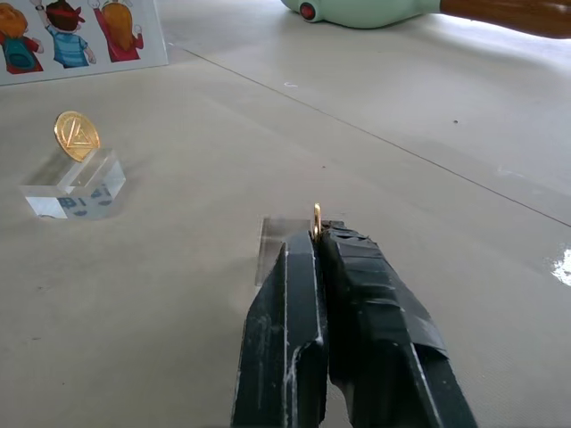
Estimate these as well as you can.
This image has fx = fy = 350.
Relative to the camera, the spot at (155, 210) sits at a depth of 18 centimetres.
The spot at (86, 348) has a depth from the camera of 12 centimetres.
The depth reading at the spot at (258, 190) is 18 centimetres.
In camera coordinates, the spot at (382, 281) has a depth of 7 centimetres.
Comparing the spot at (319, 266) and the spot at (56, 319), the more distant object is the spot at (56, 319).
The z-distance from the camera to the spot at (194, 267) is 15 centimetres.
